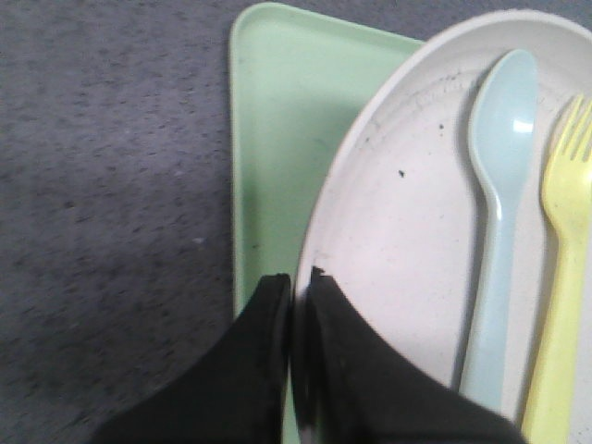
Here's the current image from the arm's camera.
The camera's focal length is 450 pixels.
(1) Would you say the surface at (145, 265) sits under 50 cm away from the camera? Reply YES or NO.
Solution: YES
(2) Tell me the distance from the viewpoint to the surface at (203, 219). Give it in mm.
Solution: 234 mm
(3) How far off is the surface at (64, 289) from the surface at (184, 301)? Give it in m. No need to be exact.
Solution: 0.05 m
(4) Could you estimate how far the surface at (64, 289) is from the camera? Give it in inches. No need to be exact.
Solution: 8 in
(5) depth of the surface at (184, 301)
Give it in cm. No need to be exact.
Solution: 22 cm
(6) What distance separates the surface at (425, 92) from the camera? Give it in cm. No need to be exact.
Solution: 16 cm
